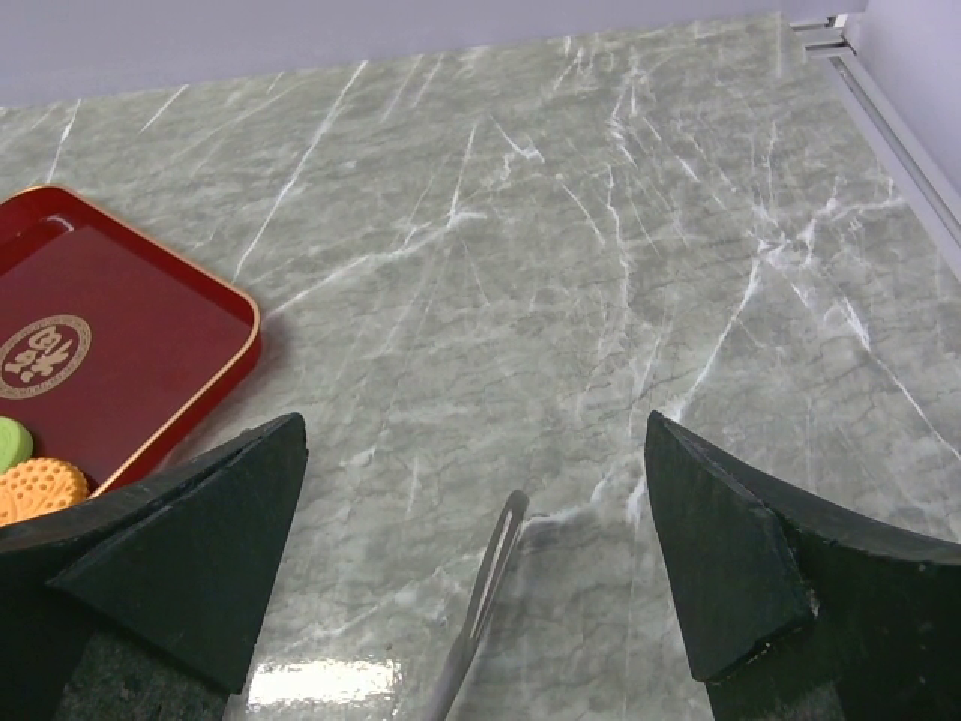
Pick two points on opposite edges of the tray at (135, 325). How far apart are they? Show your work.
Physical size ≈ 12.8 cm
Opposite edges: (34, 445), (153, 240)
Size in pixels = sqrt((153 - 34)^2 + (445 - 240)^2) = 237 px
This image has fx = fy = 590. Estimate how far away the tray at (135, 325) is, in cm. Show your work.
Distance = focal length * physical size / size in pixels = 590 * 12.8 / 237 = 31.9 cm
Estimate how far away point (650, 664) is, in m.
0.21
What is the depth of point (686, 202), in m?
0.34
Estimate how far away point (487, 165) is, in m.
0.38
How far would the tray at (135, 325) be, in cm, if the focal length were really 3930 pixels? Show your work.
Distance = focal length * physical size / size in pixels = 3930 * 12.8 / 237 = 212.3 cm
